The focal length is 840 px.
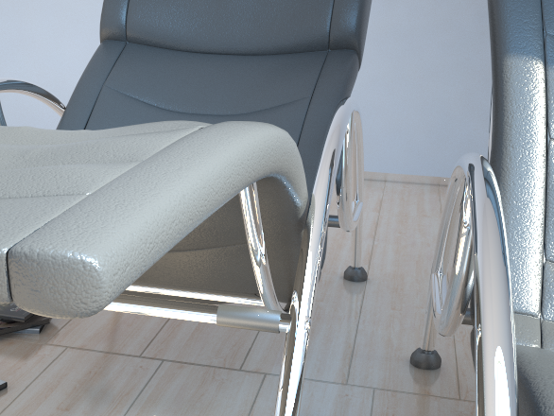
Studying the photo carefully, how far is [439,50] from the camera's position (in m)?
3.98

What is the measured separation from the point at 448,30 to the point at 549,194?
2.76 metres

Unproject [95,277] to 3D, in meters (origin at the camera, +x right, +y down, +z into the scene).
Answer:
(-0.12, 0.05, 0.56)

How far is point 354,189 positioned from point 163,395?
84cm

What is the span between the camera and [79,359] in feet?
6.50

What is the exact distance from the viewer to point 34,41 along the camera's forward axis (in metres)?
4.28

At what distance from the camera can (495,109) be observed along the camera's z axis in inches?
55.9

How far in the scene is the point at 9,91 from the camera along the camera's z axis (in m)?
1.84

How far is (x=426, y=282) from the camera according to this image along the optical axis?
2.70m

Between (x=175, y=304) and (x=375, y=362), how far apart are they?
1.00m

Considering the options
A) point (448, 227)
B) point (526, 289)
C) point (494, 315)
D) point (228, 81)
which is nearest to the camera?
point (494, 315)

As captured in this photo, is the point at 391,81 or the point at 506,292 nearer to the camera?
the point at 506,292

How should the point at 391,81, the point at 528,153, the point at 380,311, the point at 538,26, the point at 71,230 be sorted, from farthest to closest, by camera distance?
the point at 391,81 > the point at 380,311 > the point at 538,26 > the point at 528,153 > the point at 71,230

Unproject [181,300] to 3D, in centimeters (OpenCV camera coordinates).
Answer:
(-19, 18, 162)

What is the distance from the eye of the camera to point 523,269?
50.6 inches

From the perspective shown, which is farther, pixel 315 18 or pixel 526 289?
pixel 315 18

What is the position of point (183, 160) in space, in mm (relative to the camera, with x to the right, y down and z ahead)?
(-86, -44, 771)

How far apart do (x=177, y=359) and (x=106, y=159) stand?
4.16ft

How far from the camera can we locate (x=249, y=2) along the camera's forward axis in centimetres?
227

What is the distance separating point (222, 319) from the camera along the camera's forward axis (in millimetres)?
1172

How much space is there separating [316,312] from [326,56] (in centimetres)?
71

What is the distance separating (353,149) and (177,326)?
2.15ft

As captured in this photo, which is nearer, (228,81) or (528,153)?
(528,153)
